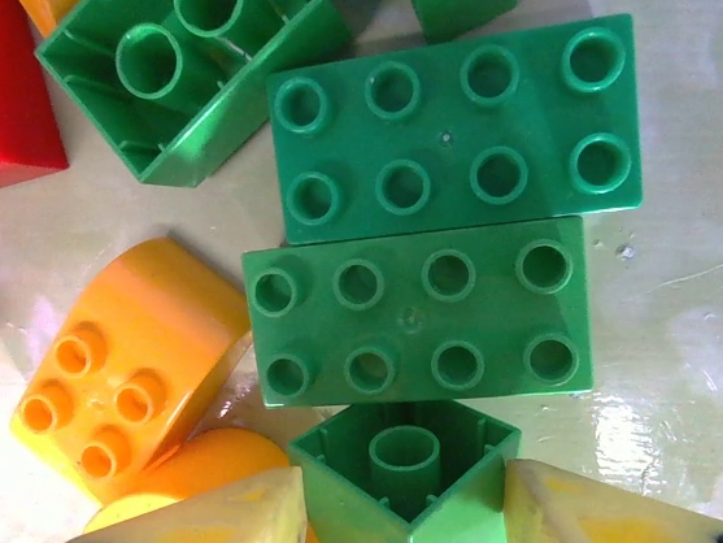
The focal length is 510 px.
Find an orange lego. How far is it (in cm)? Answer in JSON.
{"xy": [151, 340], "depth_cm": 10.4}
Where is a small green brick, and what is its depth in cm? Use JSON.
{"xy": [474, 312], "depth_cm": 8.9}
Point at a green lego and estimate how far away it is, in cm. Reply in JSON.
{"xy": [165, 61], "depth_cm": 9.5}
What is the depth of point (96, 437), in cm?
10.6
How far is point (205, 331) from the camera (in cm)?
10.6
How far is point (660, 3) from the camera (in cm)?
9.6
